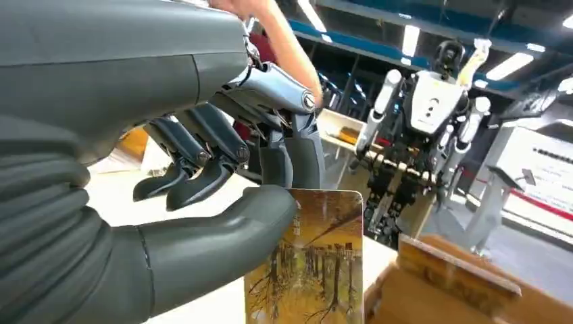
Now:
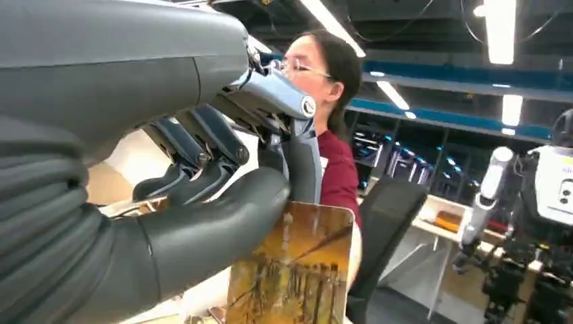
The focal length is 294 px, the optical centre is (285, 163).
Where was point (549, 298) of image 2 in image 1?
[408, 187]
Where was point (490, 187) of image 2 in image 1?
[381, 105]
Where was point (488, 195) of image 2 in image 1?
[380, 111]
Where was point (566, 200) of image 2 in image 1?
[429, 114]
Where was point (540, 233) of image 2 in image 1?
[410, 140]
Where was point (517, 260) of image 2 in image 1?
[393, 160]
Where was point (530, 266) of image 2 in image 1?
[400, 166]
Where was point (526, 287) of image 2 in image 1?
[395, 181]
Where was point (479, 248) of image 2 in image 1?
[367, 154]
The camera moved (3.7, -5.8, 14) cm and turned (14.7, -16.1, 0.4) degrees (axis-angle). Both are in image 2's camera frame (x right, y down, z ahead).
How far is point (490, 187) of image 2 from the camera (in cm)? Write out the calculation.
Match in image 1: (381, 105)
Lens distortion: small
Without the rotation = (381, 105) rotated by (-14.7, 16.1, -0.4) degrees = (482, 178)
Parallax in y = 178 − 187 = -9 px, too small to triangulate
Depth by eye ≈ 164.0 cm
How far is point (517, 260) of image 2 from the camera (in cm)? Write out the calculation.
Match in image 1: (393, 160)
Lens distortion: small
Without the rotation = (393, 160) rotated by (-14.7, 16.1, -0.4) degrees = (507, 242)
Parallax in y = 242 − 260 = -18 px
Pixels from centre = 242 − 163 = 79 px
Depth = (focal length × move down − pixels from centre × move ahead) ÷ parallax = (294 × (-5.8) − 79 × 14) ÷ (-18) = (-1705.2 − 1106) ÷ (-18) = -2811.2 ÷ (-18) = 156.2 cm
